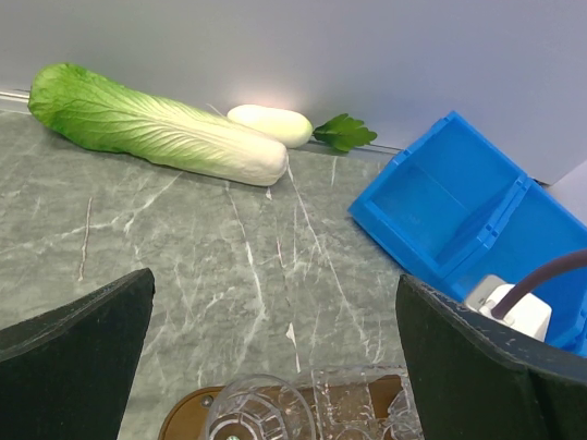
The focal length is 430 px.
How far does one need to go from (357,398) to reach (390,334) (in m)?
0.19

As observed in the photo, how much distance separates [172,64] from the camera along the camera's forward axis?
0.55 m

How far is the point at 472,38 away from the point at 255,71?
0.29 metres

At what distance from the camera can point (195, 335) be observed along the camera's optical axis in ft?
1.45

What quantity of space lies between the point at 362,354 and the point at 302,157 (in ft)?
0.99

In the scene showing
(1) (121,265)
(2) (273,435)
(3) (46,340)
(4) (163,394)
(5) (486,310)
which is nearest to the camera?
(3) (46,340)

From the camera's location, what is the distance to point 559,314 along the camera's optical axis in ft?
1.80

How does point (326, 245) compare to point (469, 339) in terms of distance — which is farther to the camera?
point (326, 245)

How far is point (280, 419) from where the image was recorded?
35.4cm

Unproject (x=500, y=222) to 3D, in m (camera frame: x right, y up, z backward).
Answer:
(0.269, -0.004, -0.554)

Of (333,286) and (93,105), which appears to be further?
(333,286)

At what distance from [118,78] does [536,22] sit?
0.55m

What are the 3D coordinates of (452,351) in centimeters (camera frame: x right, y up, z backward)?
(3.6, -3.0, -9.6)

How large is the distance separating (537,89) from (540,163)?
0.712 ft

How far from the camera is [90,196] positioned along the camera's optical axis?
1.596 ft

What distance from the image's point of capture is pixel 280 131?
624mm

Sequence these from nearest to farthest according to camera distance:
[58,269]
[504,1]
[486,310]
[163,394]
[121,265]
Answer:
[486,310] < [163,394] < [58,269] < [121,265] < [504,1]

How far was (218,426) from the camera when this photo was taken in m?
0.37

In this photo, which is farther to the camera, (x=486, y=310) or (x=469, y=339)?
(x=486, y=310)

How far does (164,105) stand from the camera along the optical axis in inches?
19.73

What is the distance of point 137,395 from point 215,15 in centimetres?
42.1

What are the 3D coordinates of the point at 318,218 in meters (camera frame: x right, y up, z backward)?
(0.035, 0.002, -0.596)

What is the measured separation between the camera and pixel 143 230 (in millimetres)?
487
